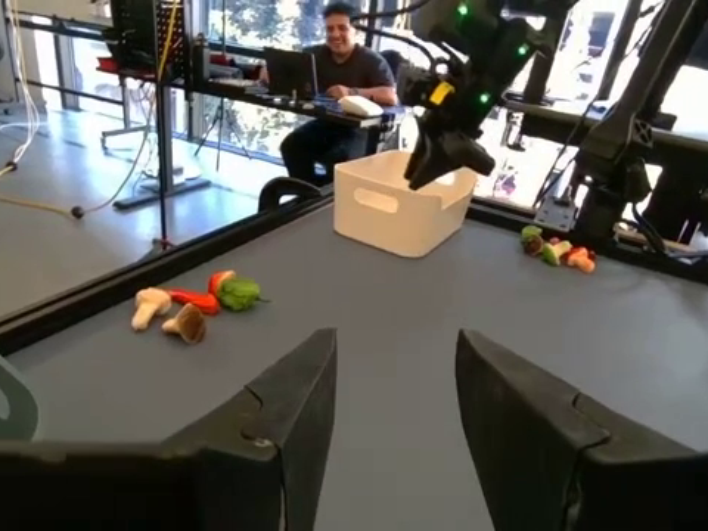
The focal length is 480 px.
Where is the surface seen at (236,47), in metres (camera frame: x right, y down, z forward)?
(-0.639, -1.185, 2.600)

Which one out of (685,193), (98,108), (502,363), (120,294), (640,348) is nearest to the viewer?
(502,363)

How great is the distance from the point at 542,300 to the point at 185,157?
138.63 inches

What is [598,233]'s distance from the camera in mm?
663

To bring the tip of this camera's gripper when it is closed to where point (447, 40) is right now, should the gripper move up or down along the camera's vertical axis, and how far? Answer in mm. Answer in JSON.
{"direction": "up", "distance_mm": 248}

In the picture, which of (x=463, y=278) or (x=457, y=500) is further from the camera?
(x=463, y=278)

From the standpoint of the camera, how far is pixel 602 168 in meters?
0.632

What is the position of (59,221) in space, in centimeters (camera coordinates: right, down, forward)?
(-151.8, -22.4, 244.8)

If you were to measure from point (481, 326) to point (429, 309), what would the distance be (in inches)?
2.00

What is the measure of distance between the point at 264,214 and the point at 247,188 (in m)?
2.841

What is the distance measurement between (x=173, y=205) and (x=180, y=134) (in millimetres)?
1116

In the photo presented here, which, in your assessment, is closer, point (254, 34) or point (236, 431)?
point (236, 431)

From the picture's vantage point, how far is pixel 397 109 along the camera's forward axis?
225.6 cm

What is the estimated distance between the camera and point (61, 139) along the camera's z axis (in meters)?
3.705

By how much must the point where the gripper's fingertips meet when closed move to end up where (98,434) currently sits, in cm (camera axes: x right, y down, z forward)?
(-15.8, 7.7, 16.4)

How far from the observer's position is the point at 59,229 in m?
2.378

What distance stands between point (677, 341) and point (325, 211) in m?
0.438

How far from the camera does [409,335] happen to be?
41.4 cm

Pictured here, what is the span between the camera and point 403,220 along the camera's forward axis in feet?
1.778

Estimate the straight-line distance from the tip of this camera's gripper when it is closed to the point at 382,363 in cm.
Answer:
26.8

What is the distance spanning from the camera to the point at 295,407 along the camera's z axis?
69mm

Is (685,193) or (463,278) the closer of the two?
(463,278)

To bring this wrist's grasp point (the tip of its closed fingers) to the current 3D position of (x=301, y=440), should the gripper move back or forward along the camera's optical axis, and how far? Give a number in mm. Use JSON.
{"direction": "back", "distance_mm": 38}

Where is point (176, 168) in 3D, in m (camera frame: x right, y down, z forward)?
(-1.226, -0.666, 3.293)

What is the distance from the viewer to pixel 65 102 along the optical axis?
3.918 metres

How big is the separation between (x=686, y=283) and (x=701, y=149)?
1.407ft

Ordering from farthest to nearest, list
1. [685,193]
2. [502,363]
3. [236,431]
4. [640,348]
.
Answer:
1. [685,193]
2. [640,348]
3. [502,363]
4. [236,431]
